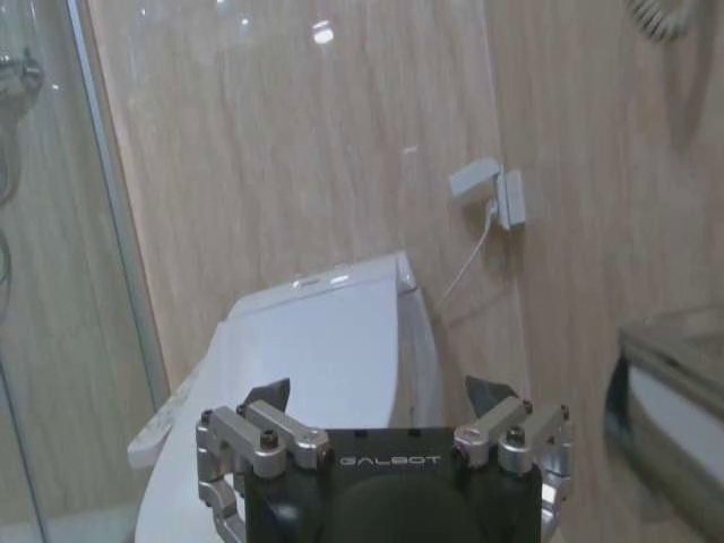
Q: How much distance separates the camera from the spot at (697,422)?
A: 20.0 centimeters
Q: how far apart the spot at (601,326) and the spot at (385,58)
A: 72.6 centimeters
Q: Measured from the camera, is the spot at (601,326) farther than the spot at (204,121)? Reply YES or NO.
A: NO
